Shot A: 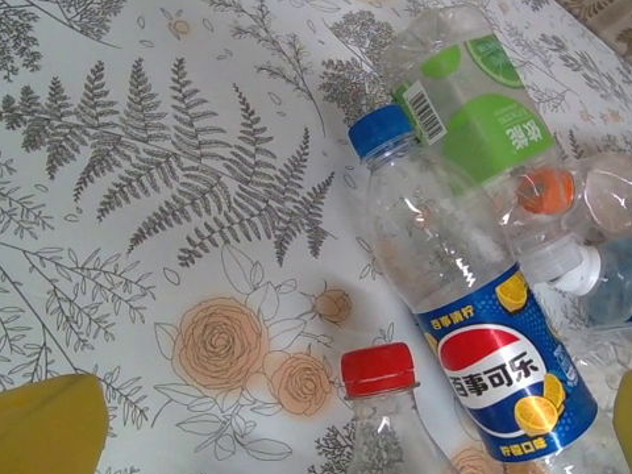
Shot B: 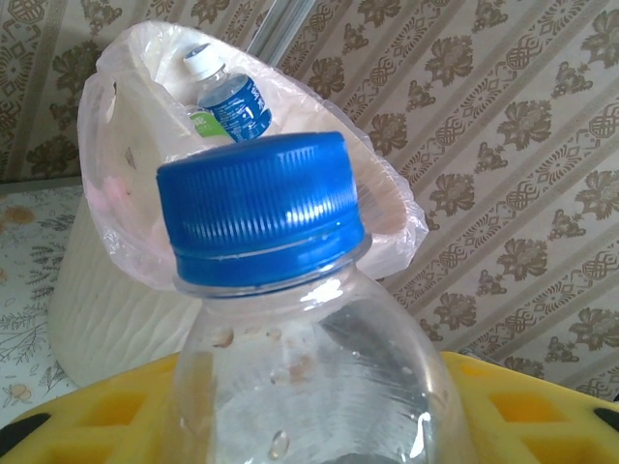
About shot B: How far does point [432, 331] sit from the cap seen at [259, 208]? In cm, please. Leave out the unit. 63.7
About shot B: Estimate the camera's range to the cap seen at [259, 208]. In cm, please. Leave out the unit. 6.5
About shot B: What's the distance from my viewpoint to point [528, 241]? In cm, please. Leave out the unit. 54.4
